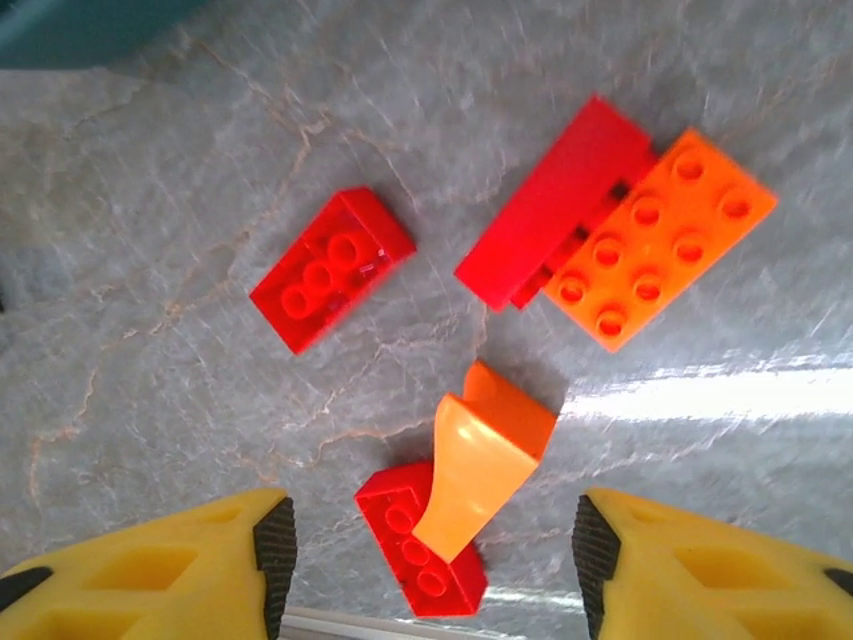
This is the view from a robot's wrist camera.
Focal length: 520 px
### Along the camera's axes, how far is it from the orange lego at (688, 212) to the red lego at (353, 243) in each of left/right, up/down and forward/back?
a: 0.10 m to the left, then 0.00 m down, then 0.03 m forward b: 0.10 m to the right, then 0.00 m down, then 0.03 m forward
a

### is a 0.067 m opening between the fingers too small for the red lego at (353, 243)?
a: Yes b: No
b

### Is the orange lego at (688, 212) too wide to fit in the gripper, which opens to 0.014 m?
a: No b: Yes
b

